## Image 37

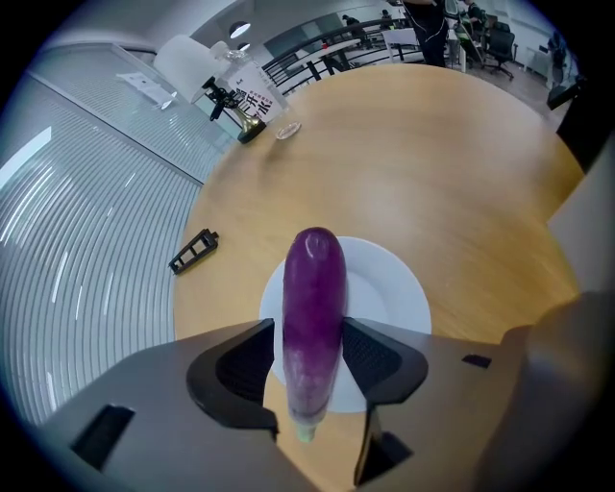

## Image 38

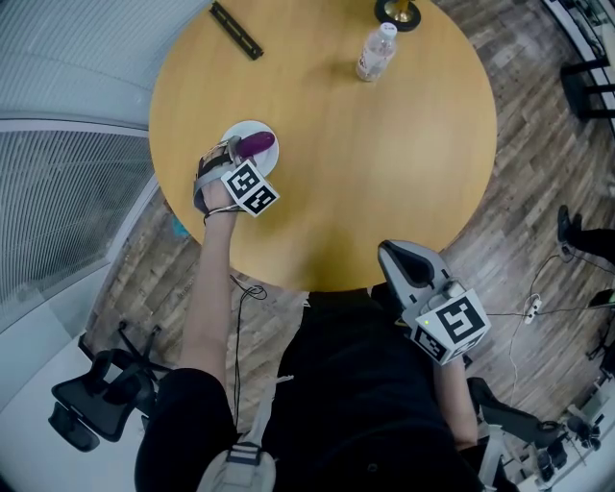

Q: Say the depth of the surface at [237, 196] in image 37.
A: 0.290 m
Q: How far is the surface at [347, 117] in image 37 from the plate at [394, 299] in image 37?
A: 0.294 m
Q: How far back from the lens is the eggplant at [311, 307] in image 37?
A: 0.089 m
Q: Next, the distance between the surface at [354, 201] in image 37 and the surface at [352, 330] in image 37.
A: 0.126 m
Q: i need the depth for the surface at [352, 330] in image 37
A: 0.078 m
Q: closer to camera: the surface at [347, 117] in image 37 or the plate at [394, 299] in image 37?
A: the plate at [394, 299] in image 37
